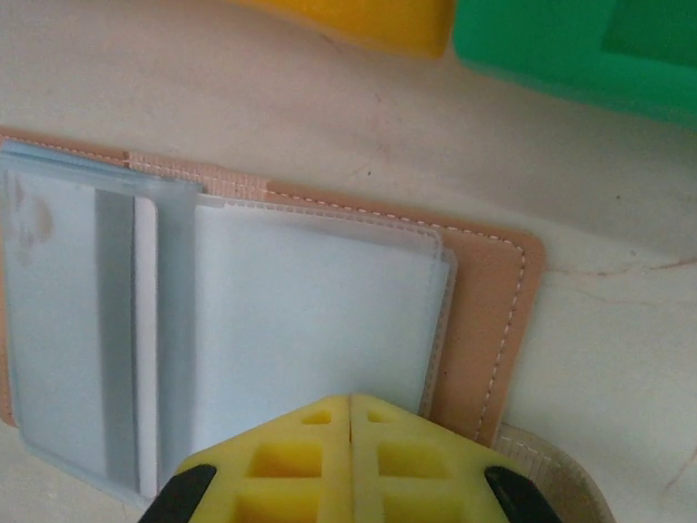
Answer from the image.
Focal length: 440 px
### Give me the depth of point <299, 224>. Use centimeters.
9.2 cm

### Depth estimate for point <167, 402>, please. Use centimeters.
11.3 cm

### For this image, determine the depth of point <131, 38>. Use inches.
4.3 in

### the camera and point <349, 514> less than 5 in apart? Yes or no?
yes

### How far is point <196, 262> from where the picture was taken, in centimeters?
10.2 cm

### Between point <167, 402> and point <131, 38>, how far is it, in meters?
0.093 m

